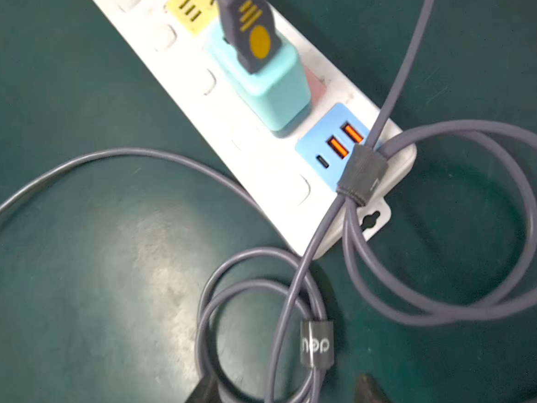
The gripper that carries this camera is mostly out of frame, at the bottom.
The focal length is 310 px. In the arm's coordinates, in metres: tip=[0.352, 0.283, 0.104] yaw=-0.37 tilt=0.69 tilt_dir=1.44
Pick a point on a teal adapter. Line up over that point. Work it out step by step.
Teal adapter: pixel (275, 91)
Going straight down, the gripper lands at: (309, 350)
Error right in the picture ~ -0.008 m
Error up in the picture ~ 0.106 m
Picture right, in the arm's axes = (cos(yaw), sin(yaw)) = (cos(-0.37), sin(-0.37)) = (0.932, -0.362)
Picture up, in the arm's axes = (-sin(yaw), cos(yaw)) = (0.362, 0.932)
Move = error right * picture right + error up * picture up = -0.008 * (0.932, -0.362) + 0.106 * (0.362, 0.932) = (0.031, 0.102) m
Goal = tip + move = (0.352, 0.283) + (0.031, 0.102) = (0.383, 0.385) m
Length of the move = sqrt(0.031**2 + 0.102**2) = 0.107 m
Already lined up (within 0.02 m)? 0.107 >= 0.02, so no
